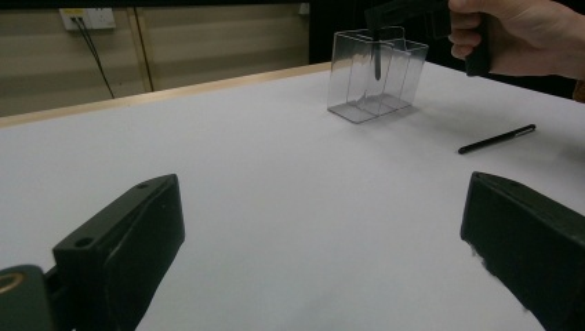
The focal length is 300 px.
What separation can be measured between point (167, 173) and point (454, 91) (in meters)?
0.470

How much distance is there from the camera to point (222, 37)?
4.870 ft

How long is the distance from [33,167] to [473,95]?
59.2 cm

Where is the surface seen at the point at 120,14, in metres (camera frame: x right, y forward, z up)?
(-0.694, 1.195, 0.611)

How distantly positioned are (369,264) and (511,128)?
0.325 m

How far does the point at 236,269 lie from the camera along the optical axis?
0.195m

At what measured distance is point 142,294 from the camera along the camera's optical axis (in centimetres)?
7.1

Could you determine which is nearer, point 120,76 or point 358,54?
point 358,54

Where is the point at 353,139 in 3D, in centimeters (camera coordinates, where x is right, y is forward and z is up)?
(7.0, 34.7, 3.0)

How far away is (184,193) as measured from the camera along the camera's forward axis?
0.254 m

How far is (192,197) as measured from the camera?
25.0cm

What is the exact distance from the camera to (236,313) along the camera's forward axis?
170 millimetres

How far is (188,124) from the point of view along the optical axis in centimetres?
35.9

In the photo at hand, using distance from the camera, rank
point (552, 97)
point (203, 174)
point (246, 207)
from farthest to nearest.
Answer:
point (552, 97), point (203, 174), point (246, 207)

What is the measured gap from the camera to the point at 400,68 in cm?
38.1

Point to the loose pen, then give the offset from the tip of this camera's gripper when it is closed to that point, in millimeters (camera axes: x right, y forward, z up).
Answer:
(497, 139), offset (235, 242, 39)

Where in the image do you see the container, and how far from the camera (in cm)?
(358, 88), 36.3 cm

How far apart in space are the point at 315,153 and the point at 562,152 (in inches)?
11.52

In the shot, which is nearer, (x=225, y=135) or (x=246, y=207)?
(x=246, y=207)
